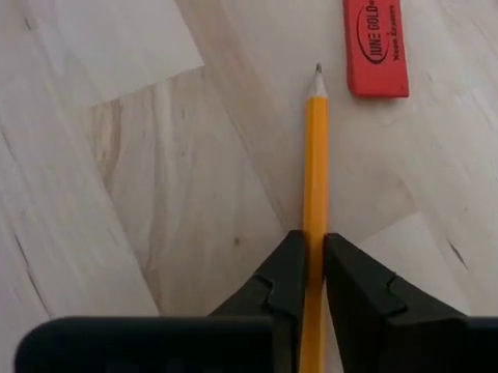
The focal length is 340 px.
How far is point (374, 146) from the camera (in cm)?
11.2
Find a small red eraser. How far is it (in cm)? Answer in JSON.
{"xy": [377, 73], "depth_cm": 11.2}
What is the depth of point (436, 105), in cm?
11.7
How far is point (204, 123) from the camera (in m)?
0.107
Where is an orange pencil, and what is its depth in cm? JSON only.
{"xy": [314, 208], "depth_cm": 10.3}
